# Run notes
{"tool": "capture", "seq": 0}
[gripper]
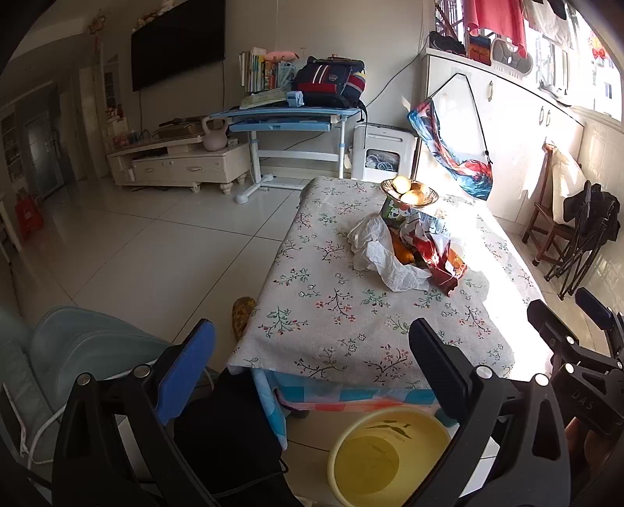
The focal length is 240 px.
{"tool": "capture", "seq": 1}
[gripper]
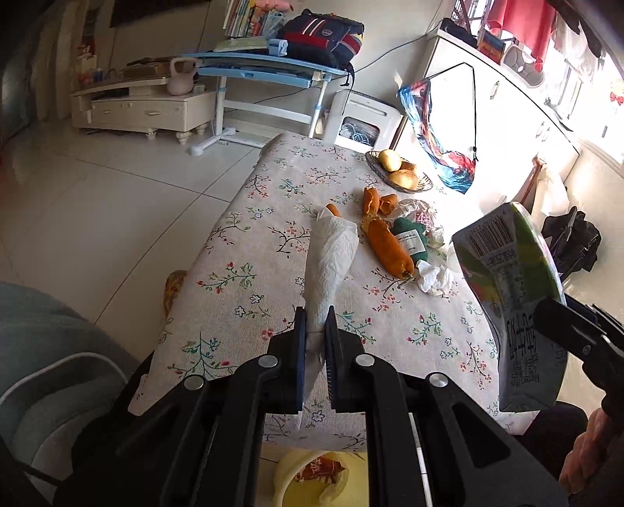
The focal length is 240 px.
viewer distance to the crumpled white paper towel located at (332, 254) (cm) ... 12.0
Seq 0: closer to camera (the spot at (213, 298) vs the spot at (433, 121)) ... spot at (213, 298)
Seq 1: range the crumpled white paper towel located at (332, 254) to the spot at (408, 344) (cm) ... 14.5
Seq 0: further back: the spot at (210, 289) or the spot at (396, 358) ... spot at (210, 289)
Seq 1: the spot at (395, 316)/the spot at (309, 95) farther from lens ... spot at (309, 95)
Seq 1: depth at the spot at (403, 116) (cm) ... 103.3
